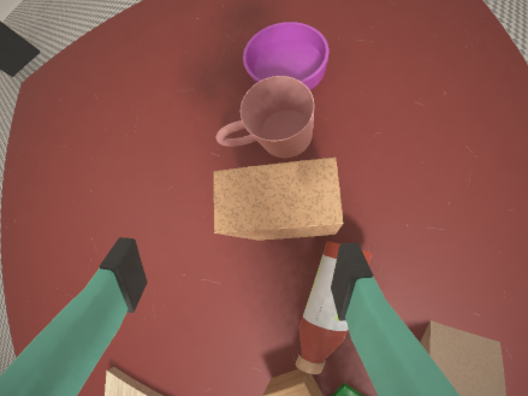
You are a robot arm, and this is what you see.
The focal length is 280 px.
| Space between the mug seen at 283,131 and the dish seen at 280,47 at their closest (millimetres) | 13 |
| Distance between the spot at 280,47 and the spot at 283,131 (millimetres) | 139 |
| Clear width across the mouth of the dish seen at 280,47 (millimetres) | 107 |
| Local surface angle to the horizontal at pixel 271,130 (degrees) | 0 |
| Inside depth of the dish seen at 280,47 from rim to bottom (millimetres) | 30 |
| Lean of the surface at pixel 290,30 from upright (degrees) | 9 |
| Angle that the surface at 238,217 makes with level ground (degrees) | 0 |
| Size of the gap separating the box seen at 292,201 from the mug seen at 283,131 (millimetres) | 45 |
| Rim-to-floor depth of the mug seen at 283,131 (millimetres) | 68 |
